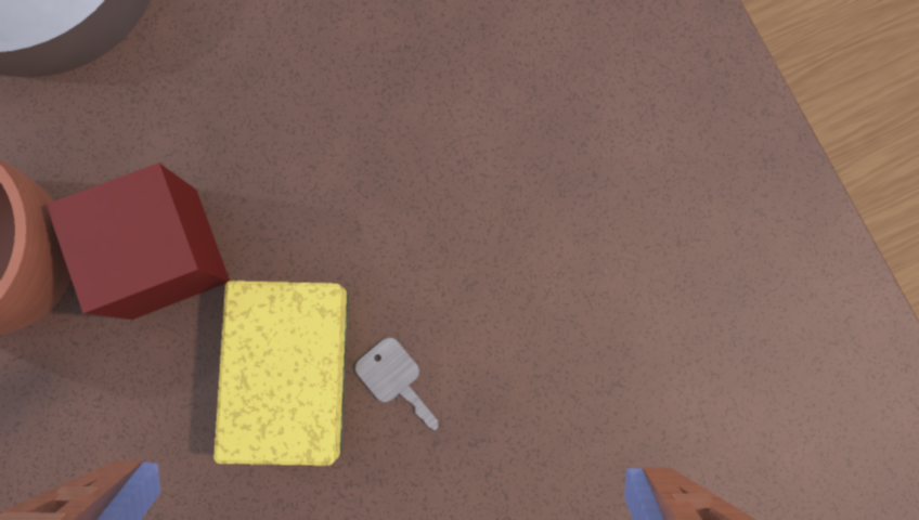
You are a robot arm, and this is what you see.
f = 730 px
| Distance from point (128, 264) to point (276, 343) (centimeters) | 7.9 |
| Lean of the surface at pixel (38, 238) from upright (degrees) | 2 |
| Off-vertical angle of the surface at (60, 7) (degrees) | 90 |
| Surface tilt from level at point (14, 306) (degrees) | 87 |
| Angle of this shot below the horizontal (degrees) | 82 |
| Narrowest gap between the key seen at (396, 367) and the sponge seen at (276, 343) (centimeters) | 0.6 |
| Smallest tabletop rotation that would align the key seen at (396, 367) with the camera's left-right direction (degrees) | 50 |
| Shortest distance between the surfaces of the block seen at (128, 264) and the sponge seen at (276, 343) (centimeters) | 0.7 |
